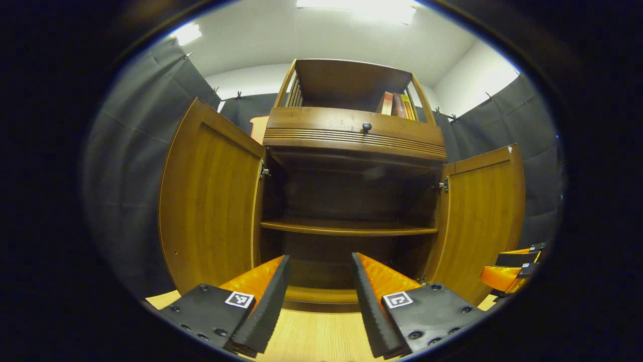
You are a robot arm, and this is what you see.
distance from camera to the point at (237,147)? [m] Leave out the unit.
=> 0.288
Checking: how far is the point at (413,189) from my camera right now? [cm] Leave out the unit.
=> 60.8
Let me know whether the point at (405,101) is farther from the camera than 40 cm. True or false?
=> true
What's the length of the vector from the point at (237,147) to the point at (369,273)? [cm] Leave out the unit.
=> 32.0
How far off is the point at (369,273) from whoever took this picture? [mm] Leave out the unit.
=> 103
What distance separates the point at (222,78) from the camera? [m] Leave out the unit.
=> 1.653
